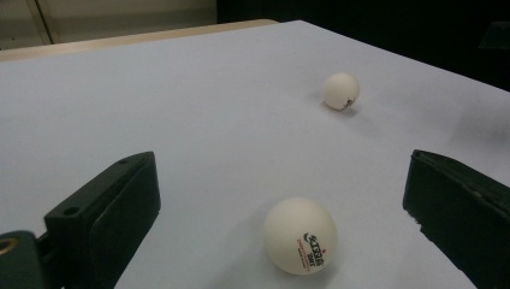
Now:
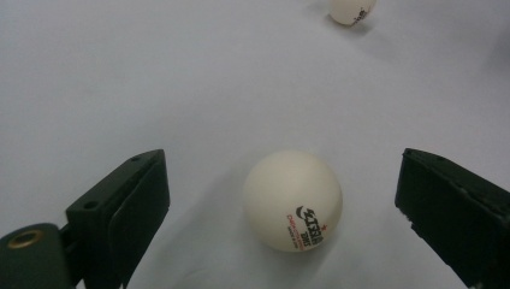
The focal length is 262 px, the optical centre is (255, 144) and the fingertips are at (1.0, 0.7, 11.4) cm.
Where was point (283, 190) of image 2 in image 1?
[293, 222]
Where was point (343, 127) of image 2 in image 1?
[338, 186]
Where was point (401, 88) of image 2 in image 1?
[384, 157]
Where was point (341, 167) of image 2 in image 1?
[337, 217]
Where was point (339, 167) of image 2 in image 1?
[337, 217]
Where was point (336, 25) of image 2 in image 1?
[329, 110]
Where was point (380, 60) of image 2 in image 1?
[366, 136]
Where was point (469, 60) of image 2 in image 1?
[437, 136]
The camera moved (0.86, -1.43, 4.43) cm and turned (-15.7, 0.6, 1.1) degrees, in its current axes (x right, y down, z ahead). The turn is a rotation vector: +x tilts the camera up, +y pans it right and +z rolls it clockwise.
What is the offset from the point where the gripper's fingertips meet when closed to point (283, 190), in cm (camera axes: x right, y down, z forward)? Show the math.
Same point in image 1: (293, 222)
Lens distortion: small
Without the rotation = (293, 222) rotated by (15.7, -0.6, -1.1) degrees = (289, 147)
Disparity in y = 147 - 190 = -43 px
Pixels from centre = 147 - 144 = 3 px
Depth = (focal length * move down - pixels from centre * move ahead) / disparity = (262 * (-1.43) - 3 * 4.43) / (-43) = (-374.66 - 13.29) / (-43) = -387.95 / (-43) = 9.0 cm
Right of the camera = (x - centre x) * depth / focal length = (283 - 255) * 9.0 / 262 = 1.0 cm
Down from the camera = (y - centre y) * depth / focal length = (190 - 144) * 9.0 / 262 = 1.6 cm
Offset = (right, down, depth) - fingertips = (1.0, 1.6, 9.0) - (1.0, 0.7, 11.4) = (0.0, 0.9, -2.4) cm
Between the fingers? yes
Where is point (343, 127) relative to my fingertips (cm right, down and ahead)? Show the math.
Same point in image 1: (338, 186)
Lens distortion: small
Without the rotation = (338, 186) rotated by (15.7, -0.6, -1.1) degrees = (335, 112)
Disparity in y = 112 - 127 = -15 px
Pixels from centre = 112 - 144 = -32 px
Depth = (focal length * move down - pixels from centre * move ahead) / disparity = (262 * (-1.43) - (-32) * 4.43) / (-15) = (-374.66 - (-141.76)) / (-15) = -232.9 / (-15) = 15.5 cm
Right of the camera = (x - centre x) * depth / focal length = (343 - 255) * 15.5 / 262 = 5.2 cm
Down from the camera = (y - centre y) * depth / focal length = (127 - 144) * 15.5 / 262 = -1.0 cm
Offset = (right, down, depth) - fingertips = (5.2, -1.0, 15.5) - (1.0, 0.7, 11.4) = (4.2, -1.7, 4.1) cm
Between the fingers? no
